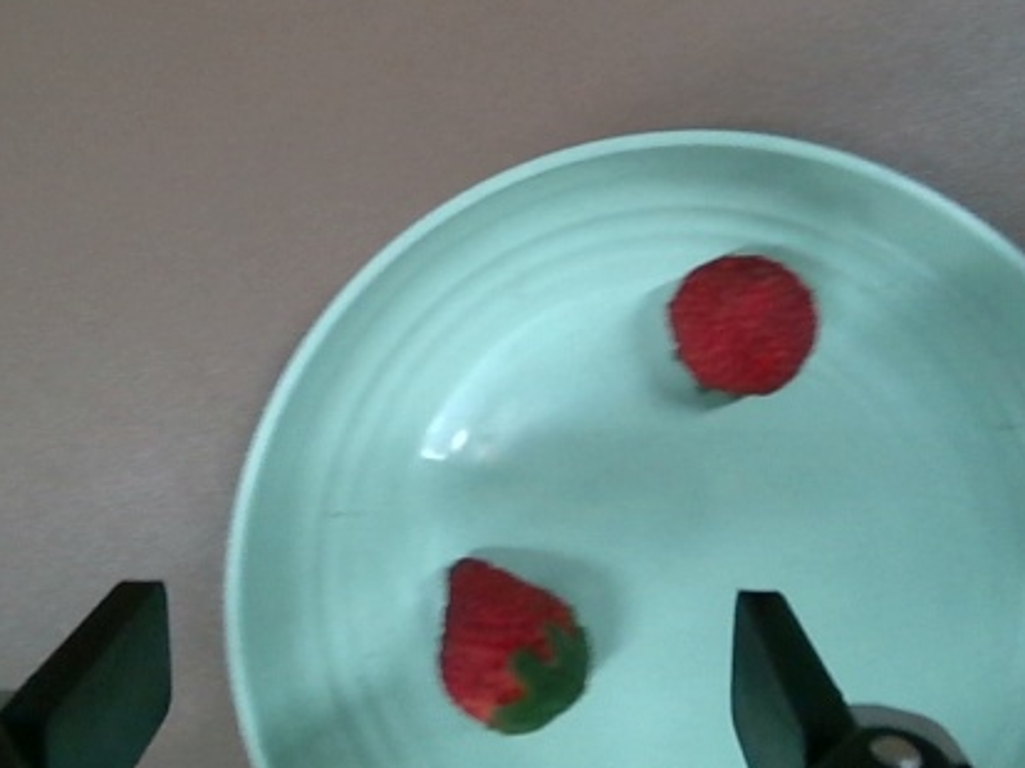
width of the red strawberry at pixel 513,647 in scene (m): 0.03
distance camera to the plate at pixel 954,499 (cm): 22
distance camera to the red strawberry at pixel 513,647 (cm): 20
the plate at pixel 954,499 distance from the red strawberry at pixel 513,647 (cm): 10
